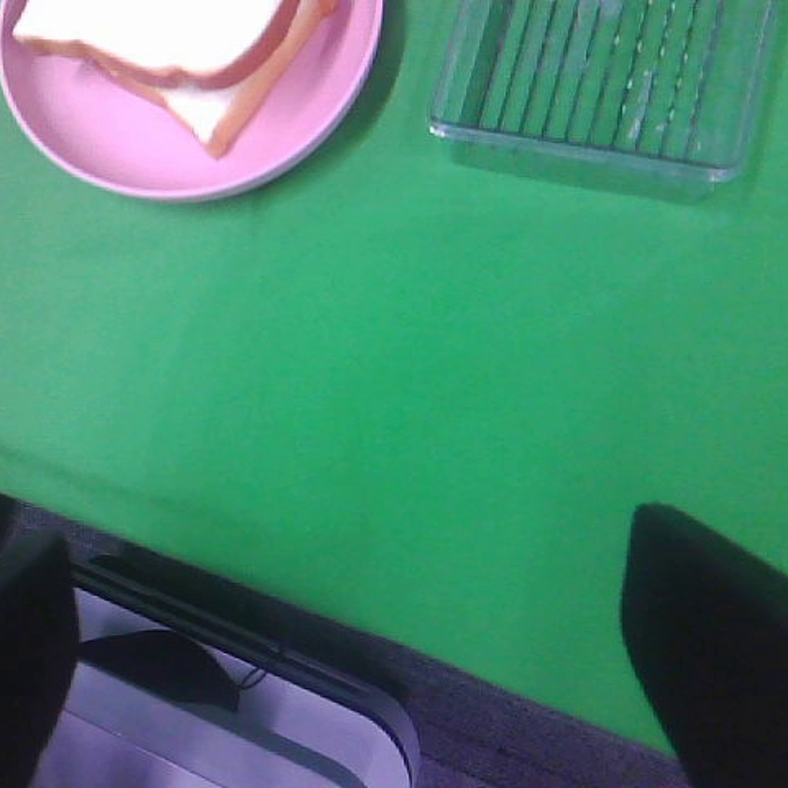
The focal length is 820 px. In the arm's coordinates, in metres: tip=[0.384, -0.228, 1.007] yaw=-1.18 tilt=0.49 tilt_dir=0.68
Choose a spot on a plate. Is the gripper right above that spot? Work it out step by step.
Plate: at (112, 138)
Where the gripper would land: (416, 510)
Gap right in the image ≈ -0.160 m
Gap up in the image ≈ 0.194 m
Image right, in the arm's axes = (cos(yaw), sin(yaw)) = (cos(-1.18), sin(-1.18)) = (0.381, -0.925)
Image up, in the arm's axes = (-sin(yaw), cos(yaw)) = (0.925, 0.381)
Move = gap right × image right + gap up × image up = -0.160 × (0.381, -0.925) + 0.194 × (0.925, 0.381) = (0.118, 0.222) m
Goal = tip + move = (0.384, -0.228) + (0.118, 0.222) = (0.502, -0.006) m
Length of the move = √(0.118² + 0.222²) = 0.251 m
Lined up (within 0.02 m)? 0.251 ≥ 0.02, so no
